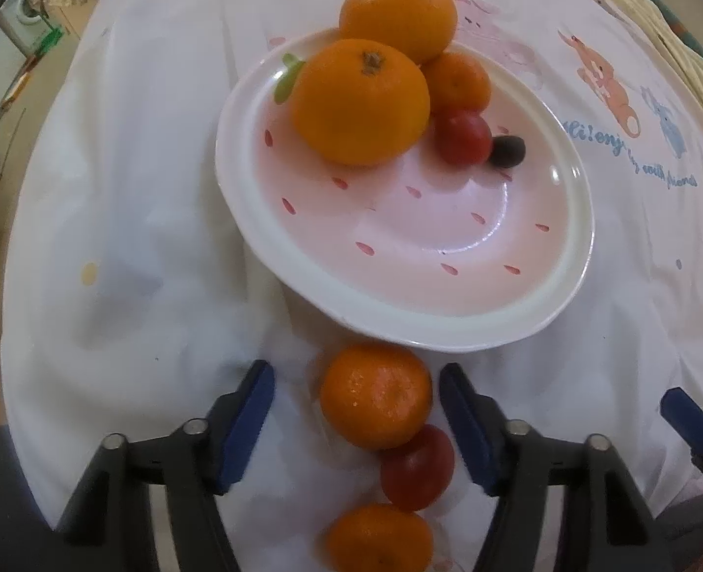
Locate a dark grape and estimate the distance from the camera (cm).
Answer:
(506,152), 14.2 cm

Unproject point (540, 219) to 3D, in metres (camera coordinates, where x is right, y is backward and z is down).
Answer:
(0.105, -0.143, -0.038)

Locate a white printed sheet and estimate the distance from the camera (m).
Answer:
[133, 220], 0.109 m

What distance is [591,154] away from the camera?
15.4 cm

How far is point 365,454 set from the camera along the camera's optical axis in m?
0.115

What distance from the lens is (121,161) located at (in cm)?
10.6

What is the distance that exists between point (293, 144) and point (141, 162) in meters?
0.077

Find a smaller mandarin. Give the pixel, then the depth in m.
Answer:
[460,82], 0.128 m

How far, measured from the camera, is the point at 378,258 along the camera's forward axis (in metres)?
0.131

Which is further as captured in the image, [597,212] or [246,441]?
[597,212]

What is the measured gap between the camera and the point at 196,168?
0.395 feet

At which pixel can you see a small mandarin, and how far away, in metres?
[379,544], 0.085 metres

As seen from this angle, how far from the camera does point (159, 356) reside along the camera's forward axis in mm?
106

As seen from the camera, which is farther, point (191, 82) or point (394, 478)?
point (191, 82)

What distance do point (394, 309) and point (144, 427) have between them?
0.388 feet

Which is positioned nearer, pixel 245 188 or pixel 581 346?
pixel 245 188

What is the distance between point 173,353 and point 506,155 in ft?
0.633

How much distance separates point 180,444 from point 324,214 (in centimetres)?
10.6

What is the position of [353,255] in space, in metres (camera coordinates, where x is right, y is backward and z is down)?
(0.001, -0.128, -0.013)

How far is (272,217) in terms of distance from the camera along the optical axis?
11.2cm

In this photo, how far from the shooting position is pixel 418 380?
0.105 meters

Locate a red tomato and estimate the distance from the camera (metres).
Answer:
(464, 138), 0.130 metres
